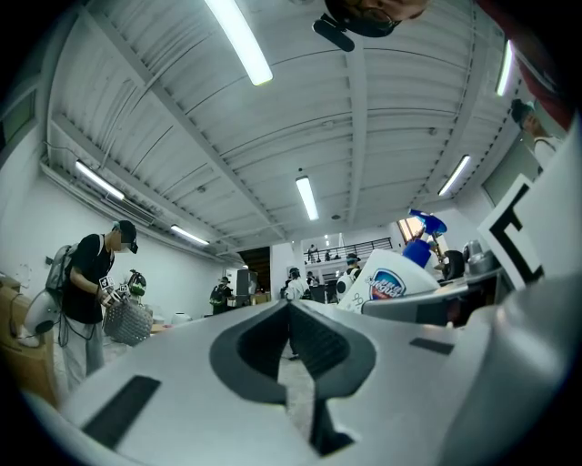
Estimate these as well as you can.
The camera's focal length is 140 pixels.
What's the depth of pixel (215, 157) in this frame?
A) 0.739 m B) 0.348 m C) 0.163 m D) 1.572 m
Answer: D) 1.572 m
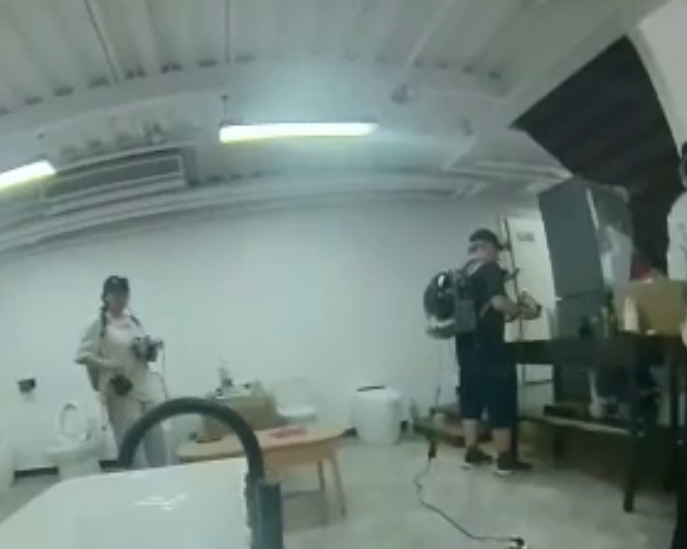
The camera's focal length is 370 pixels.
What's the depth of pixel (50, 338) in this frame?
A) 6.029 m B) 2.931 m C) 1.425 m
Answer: B) 2.931 m
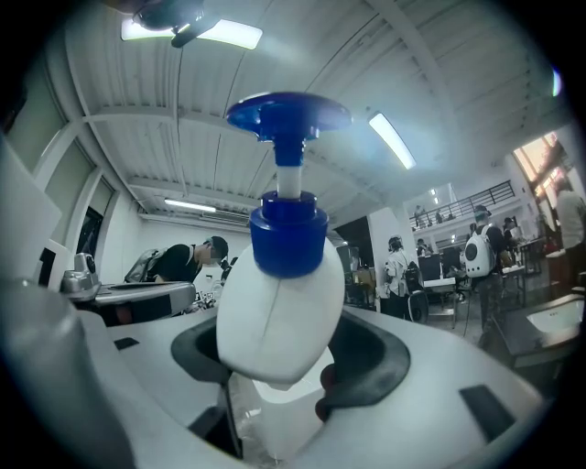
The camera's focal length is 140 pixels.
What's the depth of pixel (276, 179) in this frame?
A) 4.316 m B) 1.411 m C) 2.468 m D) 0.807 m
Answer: C) 2.468 m
